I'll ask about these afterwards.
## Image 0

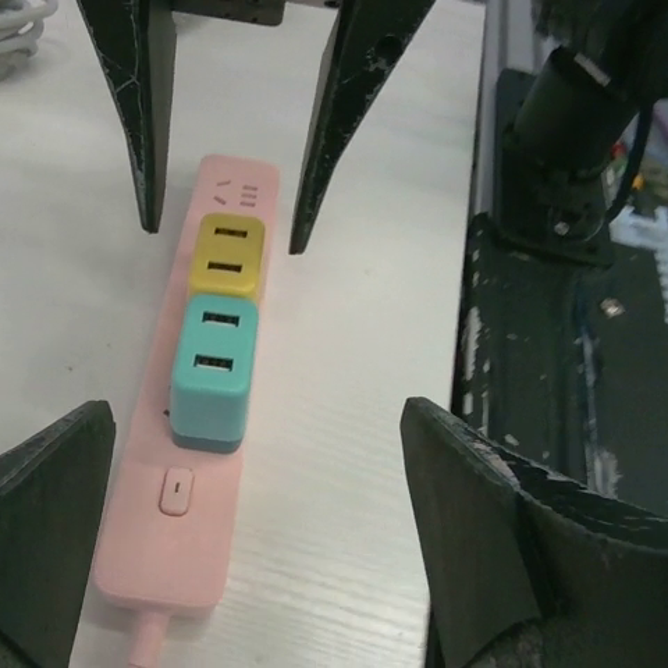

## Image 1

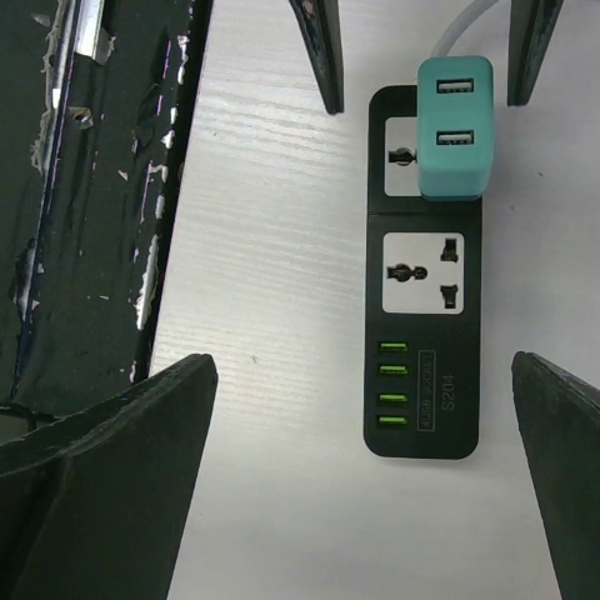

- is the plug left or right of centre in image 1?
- Right
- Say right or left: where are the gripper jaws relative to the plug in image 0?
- Right
